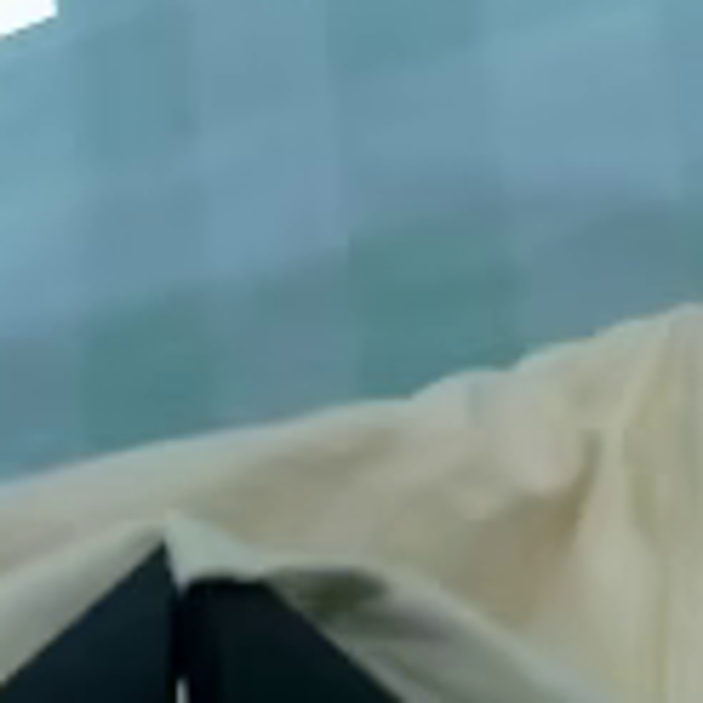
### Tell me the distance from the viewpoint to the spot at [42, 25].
37.2 cm

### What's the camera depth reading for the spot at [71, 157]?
36.0 cm

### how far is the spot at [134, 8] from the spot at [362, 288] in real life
11.0 cm

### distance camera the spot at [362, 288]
31.8 cm

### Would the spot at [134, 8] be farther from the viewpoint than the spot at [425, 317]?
Yep

